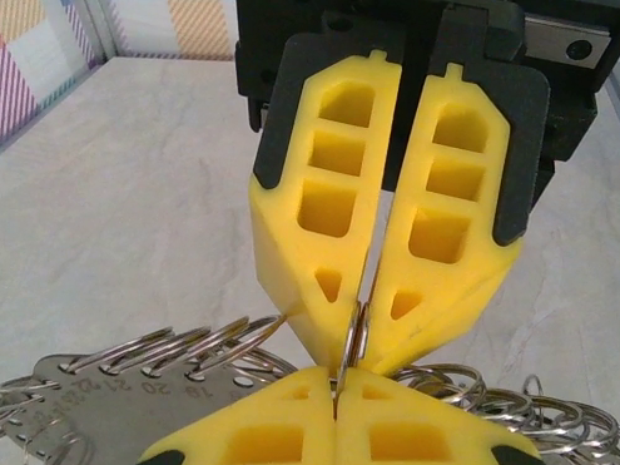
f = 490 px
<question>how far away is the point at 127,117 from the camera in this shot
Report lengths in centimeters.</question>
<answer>62.7 cm</answer>
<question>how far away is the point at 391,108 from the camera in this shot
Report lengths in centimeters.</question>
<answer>10.0 cm</answer>
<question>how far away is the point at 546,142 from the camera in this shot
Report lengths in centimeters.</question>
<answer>13.6 cm</answer>
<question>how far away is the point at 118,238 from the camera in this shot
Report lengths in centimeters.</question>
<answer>46.6 cm</answer>
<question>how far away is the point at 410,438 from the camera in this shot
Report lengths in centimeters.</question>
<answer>7.2 cm</answer>
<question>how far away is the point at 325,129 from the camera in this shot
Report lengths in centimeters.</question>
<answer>9.9 cm</answer>
